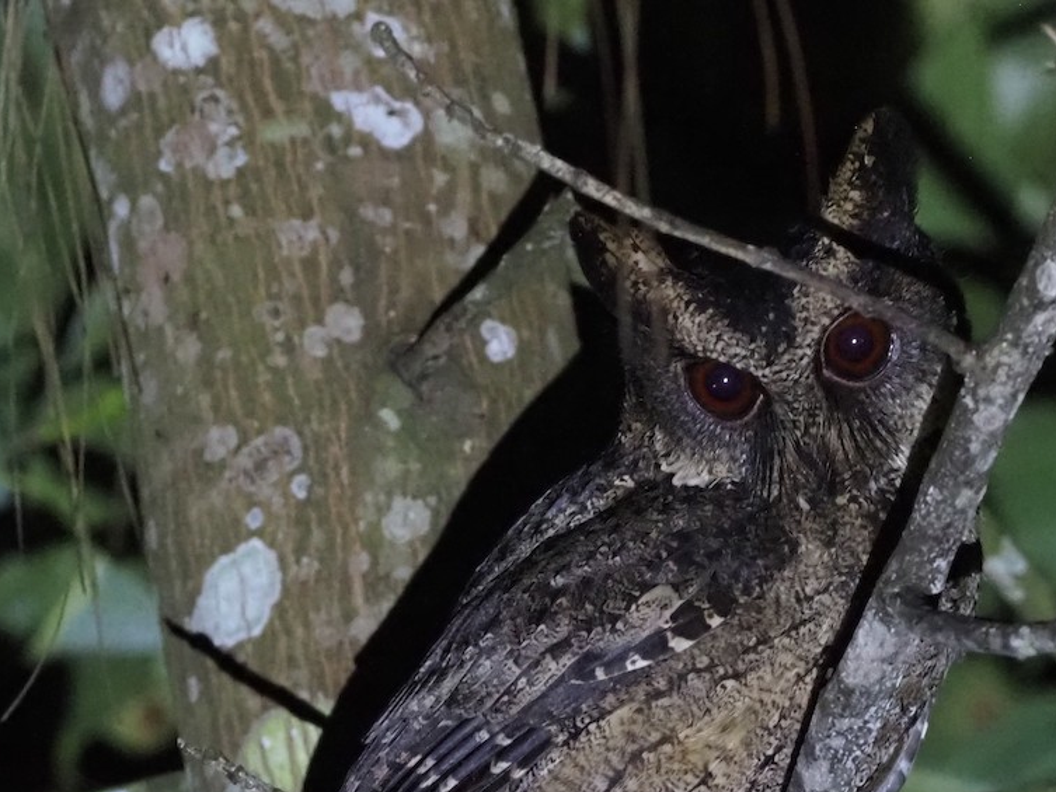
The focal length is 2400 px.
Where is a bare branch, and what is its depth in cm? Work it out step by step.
Location: (662, 215)
Opposite edges: (369, 32), (965, 360)
Size in the image = sqrt((965 - 369)**2 + (360 - 32)**2) = 680 px
Actual size ~ 12.0 cm
Depth = focal length * actual size / size in the image = 2400 * 12.0 / 680 = 42.4 cm
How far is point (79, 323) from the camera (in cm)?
77.8
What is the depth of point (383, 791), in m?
0.559
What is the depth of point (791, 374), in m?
0.571
